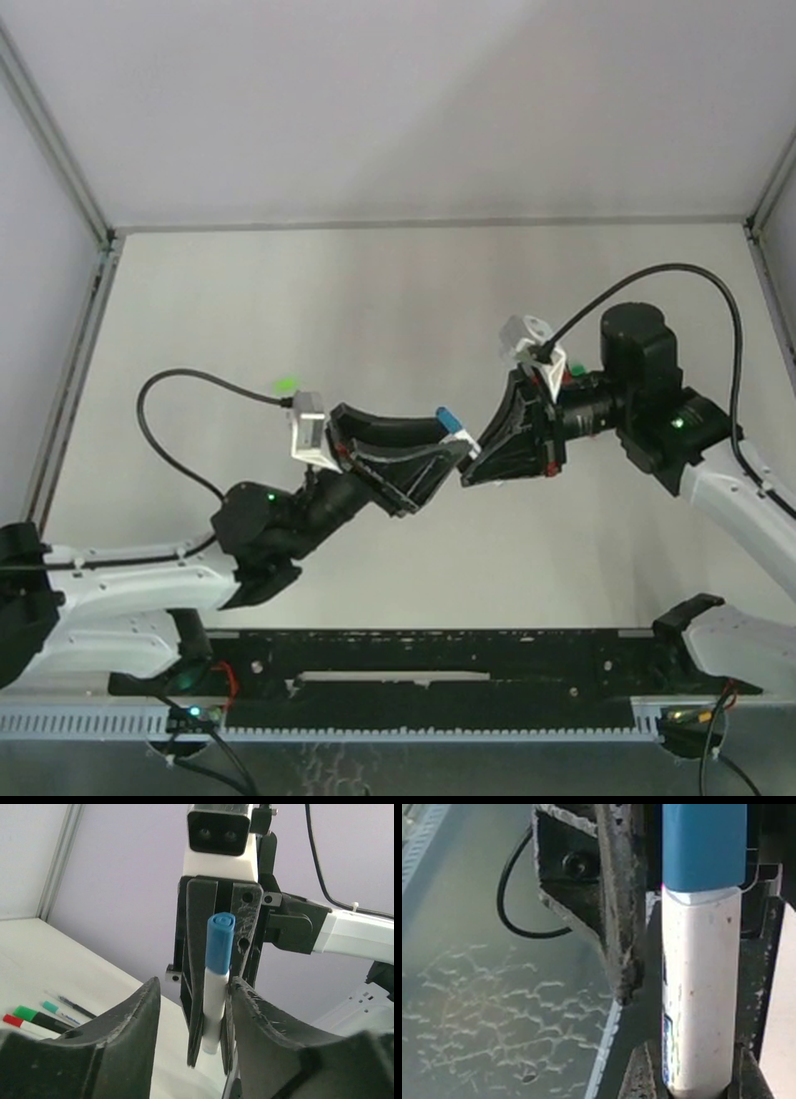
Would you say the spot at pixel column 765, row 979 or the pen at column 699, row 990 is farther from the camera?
the spot at pixel column 765, row 979
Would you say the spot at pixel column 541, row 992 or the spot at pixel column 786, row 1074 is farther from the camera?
the spot at pixel column 541, row 992
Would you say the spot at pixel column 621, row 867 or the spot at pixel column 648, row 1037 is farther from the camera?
the spot at pixel column 648, row 1037
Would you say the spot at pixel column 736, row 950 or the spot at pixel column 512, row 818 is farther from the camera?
the spot at pixel column 512, row 818
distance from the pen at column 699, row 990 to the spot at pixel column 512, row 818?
approx. 71.3 centimeters
